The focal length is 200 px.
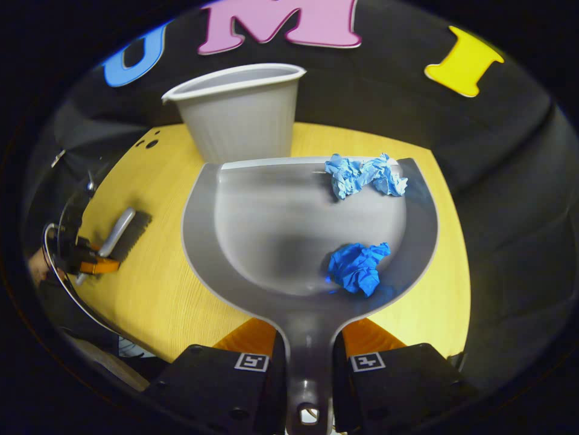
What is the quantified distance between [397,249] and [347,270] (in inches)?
1.86

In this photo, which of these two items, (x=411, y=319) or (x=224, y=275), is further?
(x=411, y=319)

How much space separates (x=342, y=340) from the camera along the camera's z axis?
8.1 centimetres

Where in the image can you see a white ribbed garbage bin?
[242, 115]

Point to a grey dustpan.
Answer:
(257, 241)

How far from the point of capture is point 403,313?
20.9 centimetres

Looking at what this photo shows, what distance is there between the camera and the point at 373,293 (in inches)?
4.57

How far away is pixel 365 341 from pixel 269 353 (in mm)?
51

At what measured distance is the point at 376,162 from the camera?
155 millimetres

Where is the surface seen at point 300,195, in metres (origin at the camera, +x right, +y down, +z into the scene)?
(0.010, -0.022, 0.167)

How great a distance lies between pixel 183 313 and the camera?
8.60 inches

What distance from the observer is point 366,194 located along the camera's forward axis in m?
0.159

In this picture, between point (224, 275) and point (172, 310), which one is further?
point (172, 310)

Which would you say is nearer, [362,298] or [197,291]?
[362,298]

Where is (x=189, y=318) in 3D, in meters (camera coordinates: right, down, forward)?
(-0.148, 0.161, 0.214)

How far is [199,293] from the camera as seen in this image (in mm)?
235

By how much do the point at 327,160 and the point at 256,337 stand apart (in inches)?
6.39

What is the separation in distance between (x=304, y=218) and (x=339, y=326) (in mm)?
100

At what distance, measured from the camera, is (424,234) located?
11.8 centimetres
